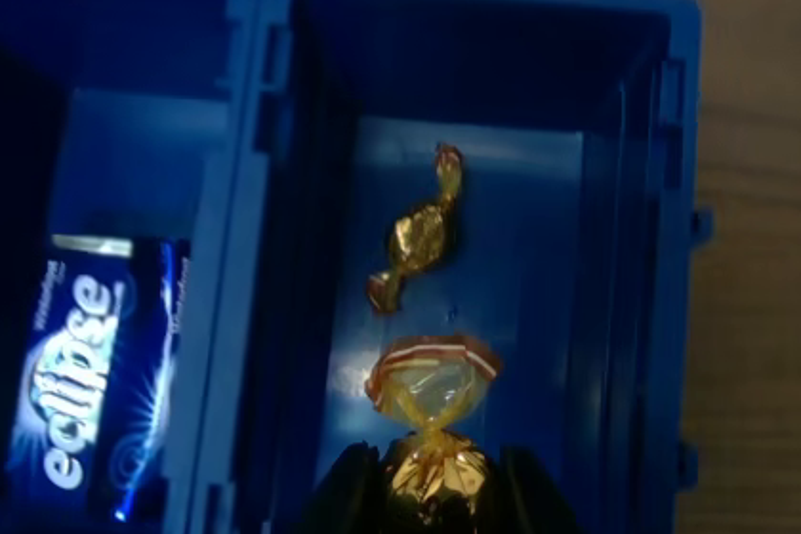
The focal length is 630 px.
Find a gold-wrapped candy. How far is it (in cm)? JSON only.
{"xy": [422, 231], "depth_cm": 20.2}
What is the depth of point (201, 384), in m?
0.128
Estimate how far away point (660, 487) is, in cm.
12.7
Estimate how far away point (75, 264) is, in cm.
18.0
